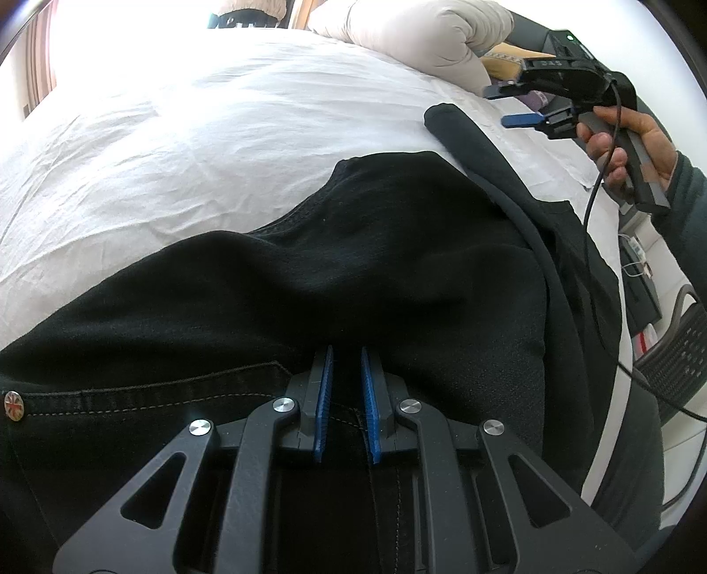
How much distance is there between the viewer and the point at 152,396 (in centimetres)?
8.2

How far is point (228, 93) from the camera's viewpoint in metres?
0.229

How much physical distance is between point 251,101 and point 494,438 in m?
0.321

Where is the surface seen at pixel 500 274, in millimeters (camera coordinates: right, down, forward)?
(93, -7, 148)

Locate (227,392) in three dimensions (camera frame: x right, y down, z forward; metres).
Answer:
(-0.047, 0.042, 0.094)

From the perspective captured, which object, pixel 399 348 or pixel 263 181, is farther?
pixel 263 181

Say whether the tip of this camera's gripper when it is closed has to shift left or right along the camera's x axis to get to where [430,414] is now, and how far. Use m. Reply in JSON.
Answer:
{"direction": "right", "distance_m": 0.025}

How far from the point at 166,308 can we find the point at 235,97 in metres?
0.252

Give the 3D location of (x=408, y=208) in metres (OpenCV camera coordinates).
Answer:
(0.034, -0.044, 0.148)

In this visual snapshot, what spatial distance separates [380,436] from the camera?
0.227 feet

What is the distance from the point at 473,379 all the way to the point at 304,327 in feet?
0.274

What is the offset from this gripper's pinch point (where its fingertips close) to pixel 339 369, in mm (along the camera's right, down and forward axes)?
(-4, 1, -17)

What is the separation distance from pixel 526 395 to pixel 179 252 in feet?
0.591

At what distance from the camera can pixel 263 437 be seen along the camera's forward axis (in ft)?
0.204

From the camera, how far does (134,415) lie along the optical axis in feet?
0.245

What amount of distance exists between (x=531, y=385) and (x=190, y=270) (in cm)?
17.4

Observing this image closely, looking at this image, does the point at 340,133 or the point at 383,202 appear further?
the point at 340,133

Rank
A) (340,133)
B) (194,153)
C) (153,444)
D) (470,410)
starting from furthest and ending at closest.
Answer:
1. (340,133)
2. (194,153)
3. (470,410)
4. (153,444)

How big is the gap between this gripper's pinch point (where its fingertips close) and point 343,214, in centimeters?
7.3

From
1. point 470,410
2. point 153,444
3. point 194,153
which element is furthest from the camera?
point 194,153

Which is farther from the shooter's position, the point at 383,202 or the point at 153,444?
the point at 383,202

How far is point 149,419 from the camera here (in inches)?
3.05

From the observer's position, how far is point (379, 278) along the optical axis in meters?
0.120

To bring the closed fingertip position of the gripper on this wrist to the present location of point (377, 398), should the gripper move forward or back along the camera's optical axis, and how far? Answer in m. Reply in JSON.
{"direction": "back", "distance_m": 0.048}

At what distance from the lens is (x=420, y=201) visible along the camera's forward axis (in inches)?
6.10

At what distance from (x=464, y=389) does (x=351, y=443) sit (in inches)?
2.27

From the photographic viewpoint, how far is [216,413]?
0.294 ft
